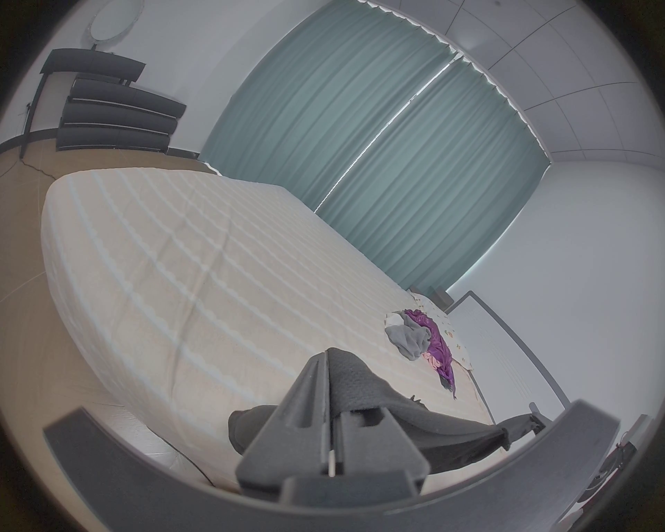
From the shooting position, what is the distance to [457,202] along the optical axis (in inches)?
59.89

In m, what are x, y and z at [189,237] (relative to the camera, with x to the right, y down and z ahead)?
(-0.332, -0.068, 0.349)

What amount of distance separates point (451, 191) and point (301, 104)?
1720mm

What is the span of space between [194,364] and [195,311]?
9.2cm

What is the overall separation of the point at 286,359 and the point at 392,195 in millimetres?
1690

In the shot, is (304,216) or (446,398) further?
(304,216)

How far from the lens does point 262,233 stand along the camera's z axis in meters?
0.598

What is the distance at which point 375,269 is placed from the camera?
140.6 cm

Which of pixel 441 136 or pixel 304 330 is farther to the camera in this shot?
pixel 441 136

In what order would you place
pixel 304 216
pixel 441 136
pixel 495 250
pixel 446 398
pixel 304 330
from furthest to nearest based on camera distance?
1. pixel 495 250
2. pixel 441 136
3. pixel 304 216
4. pixel 446 398
5. pixel 304 330

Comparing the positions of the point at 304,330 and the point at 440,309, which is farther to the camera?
the point at 440,309

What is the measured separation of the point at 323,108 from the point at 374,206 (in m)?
1.106

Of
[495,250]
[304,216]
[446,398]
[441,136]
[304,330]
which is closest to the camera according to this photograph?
[304,330]

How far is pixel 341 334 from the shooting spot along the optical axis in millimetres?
481

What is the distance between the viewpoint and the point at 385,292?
42.54 inches

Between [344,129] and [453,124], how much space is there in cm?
108.9

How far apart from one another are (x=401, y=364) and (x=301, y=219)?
916 millimetres

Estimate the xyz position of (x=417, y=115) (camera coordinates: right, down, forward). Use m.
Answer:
(0.817, -1.434, 1.291)

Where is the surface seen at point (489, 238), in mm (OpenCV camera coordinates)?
(1759, -311, 1586)

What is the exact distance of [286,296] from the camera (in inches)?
17.60

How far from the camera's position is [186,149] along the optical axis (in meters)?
1.469

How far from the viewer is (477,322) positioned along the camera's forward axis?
1.210 metres

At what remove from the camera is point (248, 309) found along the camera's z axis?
338 millimetres
